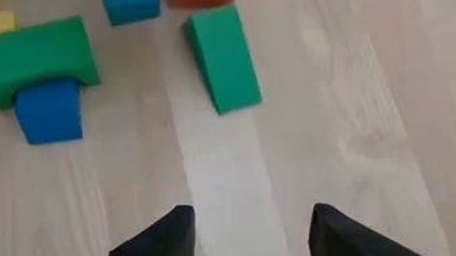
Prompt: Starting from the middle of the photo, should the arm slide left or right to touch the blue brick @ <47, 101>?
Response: Left.

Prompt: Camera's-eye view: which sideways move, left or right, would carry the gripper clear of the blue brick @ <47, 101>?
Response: Right.

